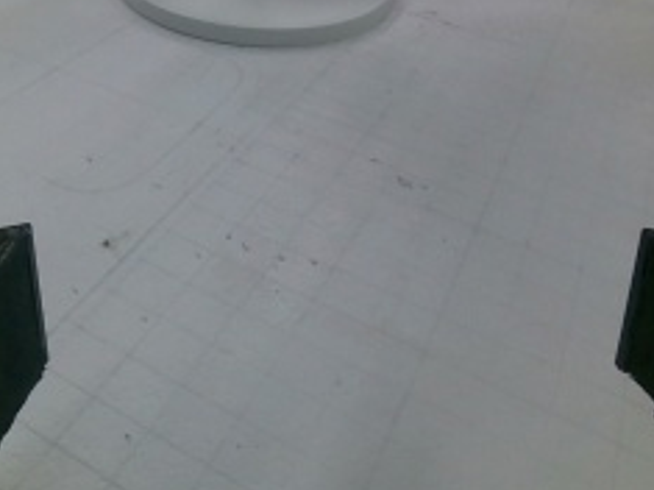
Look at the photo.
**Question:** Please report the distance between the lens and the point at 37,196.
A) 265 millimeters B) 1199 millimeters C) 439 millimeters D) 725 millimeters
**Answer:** A

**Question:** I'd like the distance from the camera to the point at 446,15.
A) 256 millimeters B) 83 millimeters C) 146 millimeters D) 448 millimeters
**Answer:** D

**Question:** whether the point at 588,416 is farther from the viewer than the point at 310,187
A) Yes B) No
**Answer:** B

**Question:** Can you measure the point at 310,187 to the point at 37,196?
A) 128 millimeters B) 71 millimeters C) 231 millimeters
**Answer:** A

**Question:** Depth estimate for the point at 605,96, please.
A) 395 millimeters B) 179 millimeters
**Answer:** A

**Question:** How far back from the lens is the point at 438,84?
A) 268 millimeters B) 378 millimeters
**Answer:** B

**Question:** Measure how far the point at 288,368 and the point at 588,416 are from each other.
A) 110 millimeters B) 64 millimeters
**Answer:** A

